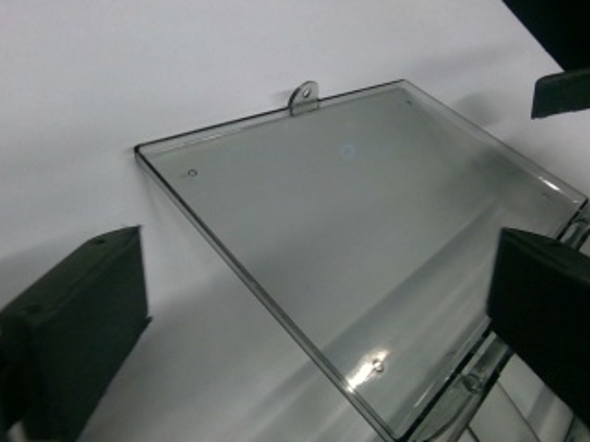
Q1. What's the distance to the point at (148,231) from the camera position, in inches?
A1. About 5.3 in.

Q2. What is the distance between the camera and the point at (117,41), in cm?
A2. 16.4 cm, roughly.

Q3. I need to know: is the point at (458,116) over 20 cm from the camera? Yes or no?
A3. yes

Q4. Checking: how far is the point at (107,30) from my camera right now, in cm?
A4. The camera is 16.4 cm from the point at (107,30).

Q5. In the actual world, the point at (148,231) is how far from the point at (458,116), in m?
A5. They're about 0.228 m apart.

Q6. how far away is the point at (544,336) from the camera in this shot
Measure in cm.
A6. It's 7.7 cm away.

